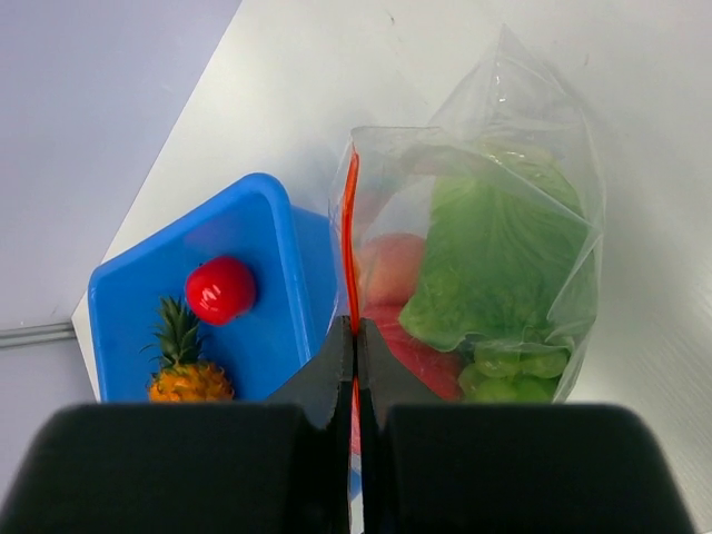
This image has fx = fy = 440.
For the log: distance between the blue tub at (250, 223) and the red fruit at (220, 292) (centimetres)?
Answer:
10.3 cm
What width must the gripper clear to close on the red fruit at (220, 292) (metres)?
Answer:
0.077 m
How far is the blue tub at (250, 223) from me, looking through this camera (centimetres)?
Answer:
43.8 cm
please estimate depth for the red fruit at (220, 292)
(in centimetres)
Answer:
49.4 cm
